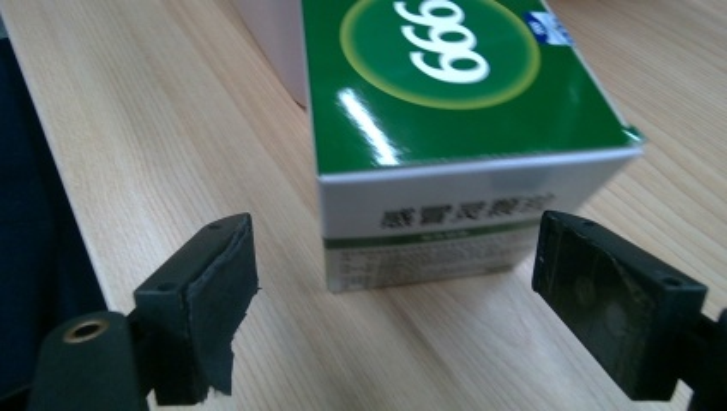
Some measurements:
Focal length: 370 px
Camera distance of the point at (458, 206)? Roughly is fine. Looks like 100 millimeters.
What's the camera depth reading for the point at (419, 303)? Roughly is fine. Its depth is about 140 millimeters.
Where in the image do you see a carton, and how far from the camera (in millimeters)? (463, 129), 92 millimeters
